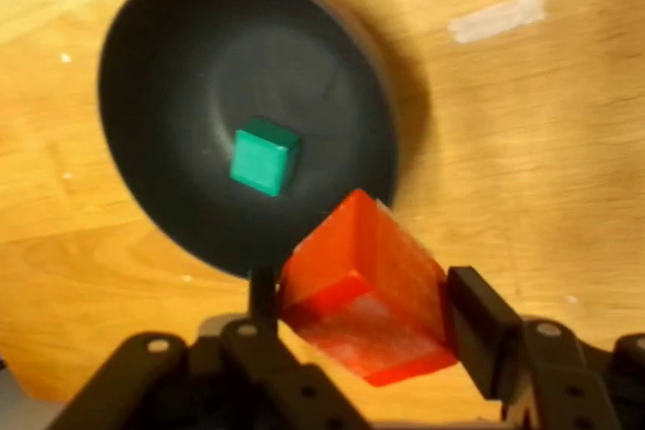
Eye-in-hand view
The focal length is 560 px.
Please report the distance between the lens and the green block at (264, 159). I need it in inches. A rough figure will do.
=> Roughly 13 inches
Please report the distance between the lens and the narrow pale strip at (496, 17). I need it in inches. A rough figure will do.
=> Roughly 10 inches
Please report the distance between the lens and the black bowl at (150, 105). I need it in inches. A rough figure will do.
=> Roughly 14 inches
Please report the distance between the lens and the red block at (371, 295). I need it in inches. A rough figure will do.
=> Roughly 5 inches
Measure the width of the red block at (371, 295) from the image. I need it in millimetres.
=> Roughly 51 millimetres
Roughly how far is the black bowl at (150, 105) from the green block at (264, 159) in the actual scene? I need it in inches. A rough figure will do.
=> Roughly 3 inches
